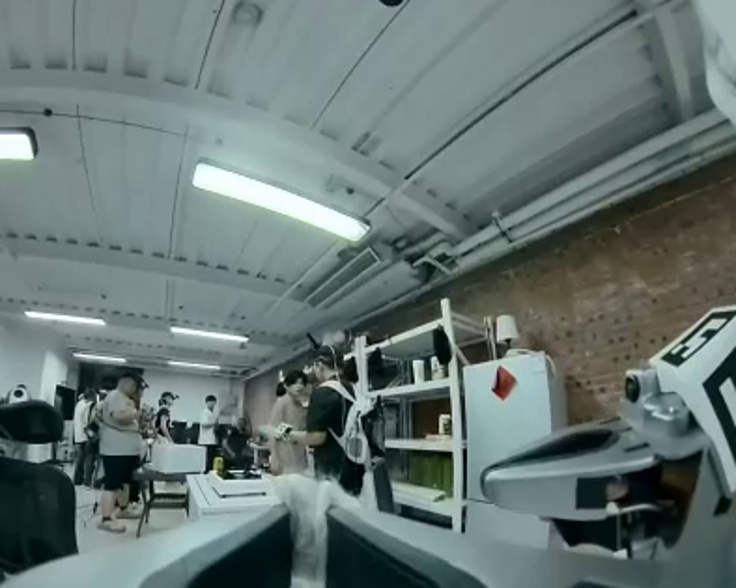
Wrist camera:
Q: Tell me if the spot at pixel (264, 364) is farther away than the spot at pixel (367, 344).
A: Yes
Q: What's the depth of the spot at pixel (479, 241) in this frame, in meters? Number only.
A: 2.26
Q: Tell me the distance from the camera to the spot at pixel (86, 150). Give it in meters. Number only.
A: 1.35
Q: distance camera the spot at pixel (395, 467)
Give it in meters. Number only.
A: 2.46
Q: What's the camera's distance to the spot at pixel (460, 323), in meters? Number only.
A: 2.08
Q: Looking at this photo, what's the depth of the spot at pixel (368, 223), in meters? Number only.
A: 2.05
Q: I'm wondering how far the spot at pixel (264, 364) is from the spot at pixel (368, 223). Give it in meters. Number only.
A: 3.19
